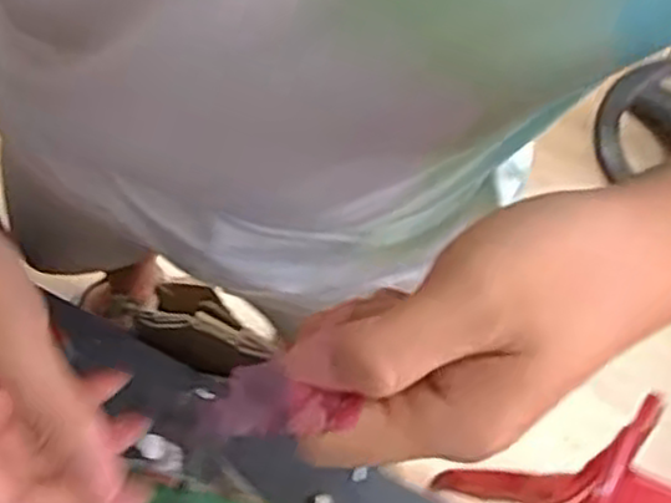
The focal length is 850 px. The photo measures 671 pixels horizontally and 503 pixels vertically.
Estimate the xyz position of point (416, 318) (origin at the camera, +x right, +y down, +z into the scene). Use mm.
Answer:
(22, 20, 259)

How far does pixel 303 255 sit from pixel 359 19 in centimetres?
28.9

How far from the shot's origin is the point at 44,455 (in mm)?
308

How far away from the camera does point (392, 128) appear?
0.343 metres

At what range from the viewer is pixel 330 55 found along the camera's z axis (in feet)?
0.991

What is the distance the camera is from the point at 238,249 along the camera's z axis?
0.549 metres

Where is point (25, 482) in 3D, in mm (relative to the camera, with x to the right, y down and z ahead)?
(-118, 88, 301)

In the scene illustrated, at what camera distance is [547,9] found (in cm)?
27.4

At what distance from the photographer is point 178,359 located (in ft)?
3.491

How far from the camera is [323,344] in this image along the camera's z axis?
0.900 ft

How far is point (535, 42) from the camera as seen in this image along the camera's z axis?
0.290m

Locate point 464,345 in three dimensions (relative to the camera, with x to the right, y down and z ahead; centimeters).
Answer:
(3.5, 2.8, 25.6)

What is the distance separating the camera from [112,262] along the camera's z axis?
2.640 ft
